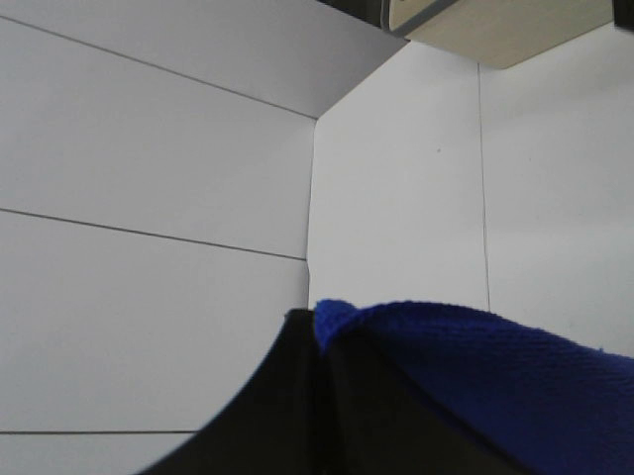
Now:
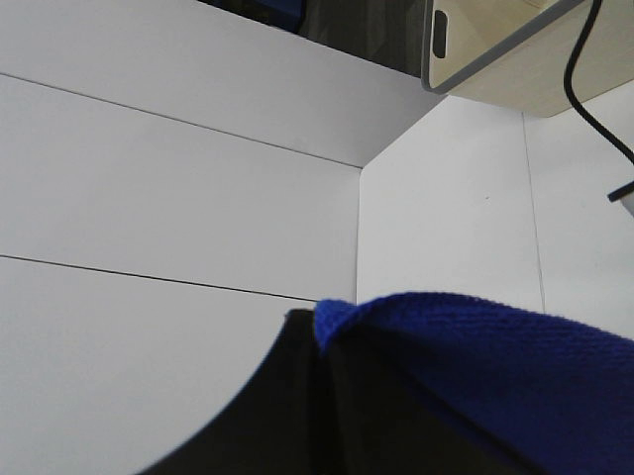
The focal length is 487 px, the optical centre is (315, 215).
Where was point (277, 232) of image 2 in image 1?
[228, 180]
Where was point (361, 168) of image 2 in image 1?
[316, 119]
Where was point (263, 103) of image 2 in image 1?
[215, 43]
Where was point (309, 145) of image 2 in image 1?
[263, 92]
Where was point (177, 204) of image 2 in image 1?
[121, 146]
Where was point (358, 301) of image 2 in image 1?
[308, 252]
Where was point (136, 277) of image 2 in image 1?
[76, 221]
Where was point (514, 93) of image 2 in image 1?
[471, 42]
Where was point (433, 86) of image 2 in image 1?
[392, 28]
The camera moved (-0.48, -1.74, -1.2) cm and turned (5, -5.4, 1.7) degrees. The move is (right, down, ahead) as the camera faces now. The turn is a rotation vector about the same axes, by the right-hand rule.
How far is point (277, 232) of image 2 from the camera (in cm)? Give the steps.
Match in image 1: (228, 180)
Lens distortion: small
Without the rotation = (228, 180) rotated by (-5, 5.4, -1.7) degrees = (275, 225)
Parallax in y = 225 - 232 = -7 px, too small to triangulate
Depth ≈ 118.5 cm
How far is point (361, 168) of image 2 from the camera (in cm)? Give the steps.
Match in image 1: (316, 119)
Lens distortion: small
Without the rotation = (316, 119) rotated by (-5, 5.4, -1.7) degrees = (360, 162)
Parallax in y = 162 - 168 = -6 px, too small to triangulate
Depth ≈ 134.7 cm
